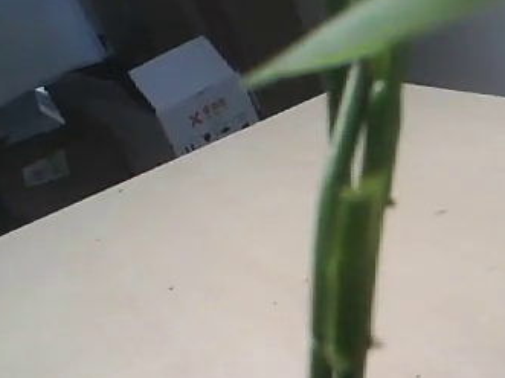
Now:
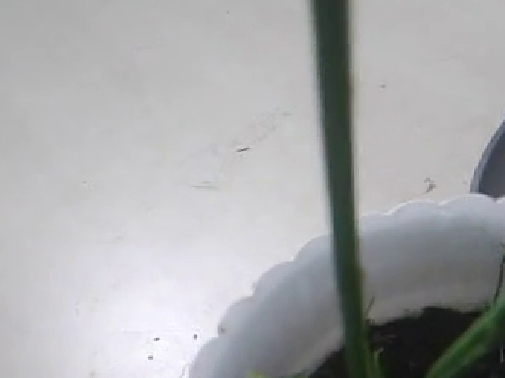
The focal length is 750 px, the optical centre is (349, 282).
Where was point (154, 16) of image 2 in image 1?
[208, 307]
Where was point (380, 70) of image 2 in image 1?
[414, 360]
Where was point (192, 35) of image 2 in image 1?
[241, 326]
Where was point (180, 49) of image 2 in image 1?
[229, 339]
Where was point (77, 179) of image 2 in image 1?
out of view
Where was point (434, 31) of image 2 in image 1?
[464, 321]
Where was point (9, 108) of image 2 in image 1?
out of view
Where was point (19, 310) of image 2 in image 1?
out of view
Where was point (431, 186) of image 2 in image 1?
out of view
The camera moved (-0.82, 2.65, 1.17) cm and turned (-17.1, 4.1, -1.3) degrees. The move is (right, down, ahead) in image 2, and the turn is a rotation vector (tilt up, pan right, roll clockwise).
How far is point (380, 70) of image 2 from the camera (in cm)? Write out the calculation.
Same point in image 1: (414, 360)
Lens distortion: small
With the camera's turn undone = (414, 360) rotated by (17.1, -4.1, 1.3) degrees = (361, 135)
Parallax in y = 135 − 70 = 65 px
Pixels from centre = 135 − 282 = -147 px
Depth = (focal length × move down − pixels from centre × move ahead) ÷ parallax = (750 × 2.65 − (-147) × 1.17) ÷ 65 = (1987.5 − (-171.99)) ÷ 65 = 2159.49 ÷ 65 = 33.2 cm
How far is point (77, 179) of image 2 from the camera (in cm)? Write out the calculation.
Same point in image 1: out of view, so can't triangulate
Depth ≈ 33.2 cm
